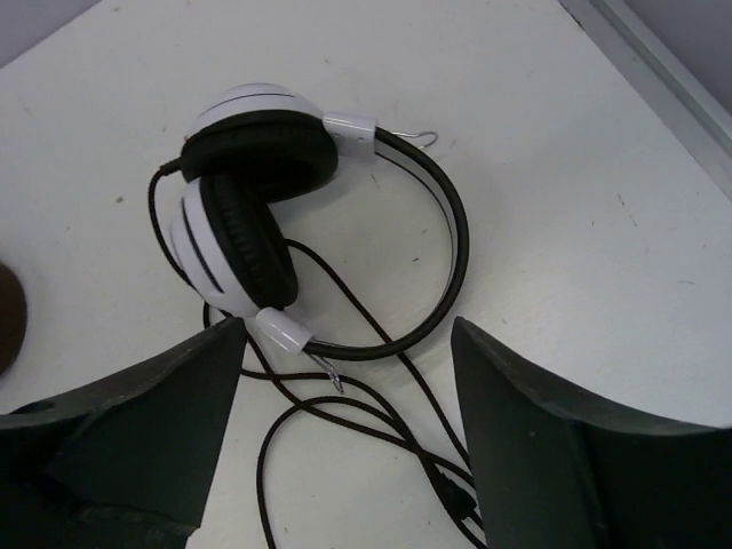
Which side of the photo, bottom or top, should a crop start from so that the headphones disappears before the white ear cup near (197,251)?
top
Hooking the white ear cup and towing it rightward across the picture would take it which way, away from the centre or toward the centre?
toward the centre
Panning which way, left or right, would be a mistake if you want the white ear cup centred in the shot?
right
